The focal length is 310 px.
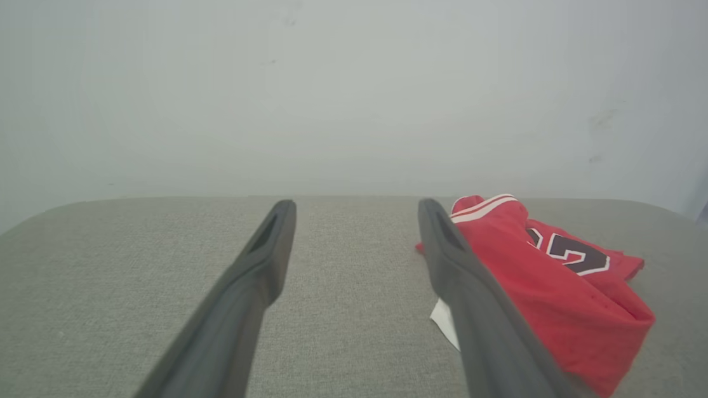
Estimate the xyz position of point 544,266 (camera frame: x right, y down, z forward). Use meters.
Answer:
(0.141, 0.050, 0.225)

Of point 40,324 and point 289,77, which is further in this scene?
point 289,77

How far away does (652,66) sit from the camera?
0.653 metres

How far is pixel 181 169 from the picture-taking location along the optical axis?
64.2cm

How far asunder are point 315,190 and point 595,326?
1.853 ft

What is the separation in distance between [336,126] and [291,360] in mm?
482

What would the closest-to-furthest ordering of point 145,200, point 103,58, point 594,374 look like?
1. point 594,374
2. point 145,200
3. point 103,58

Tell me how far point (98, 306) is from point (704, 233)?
831 millimetres

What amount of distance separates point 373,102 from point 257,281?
0.592 m

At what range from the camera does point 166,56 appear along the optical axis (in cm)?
54.7

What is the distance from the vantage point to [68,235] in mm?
374

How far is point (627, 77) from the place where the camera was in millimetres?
658

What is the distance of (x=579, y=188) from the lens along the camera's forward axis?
0.784 m

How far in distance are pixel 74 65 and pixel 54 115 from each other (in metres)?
0.107

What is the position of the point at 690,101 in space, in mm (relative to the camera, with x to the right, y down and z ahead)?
(861, -248, 707)

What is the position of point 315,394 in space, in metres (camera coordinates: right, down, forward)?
(-0.027, 0.135, 0.218)

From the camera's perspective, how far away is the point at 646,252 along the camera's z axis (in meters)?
0.392

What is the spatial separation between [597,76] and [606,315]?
0.687 metres

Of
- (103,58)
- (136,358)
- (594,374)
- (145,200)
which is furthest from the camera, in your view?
(103,58)

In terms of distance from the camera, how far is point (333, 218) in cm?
42.9

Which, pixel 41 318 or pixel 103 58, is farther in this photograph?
pixel 103 58

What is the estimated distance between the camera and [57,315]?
0.264m
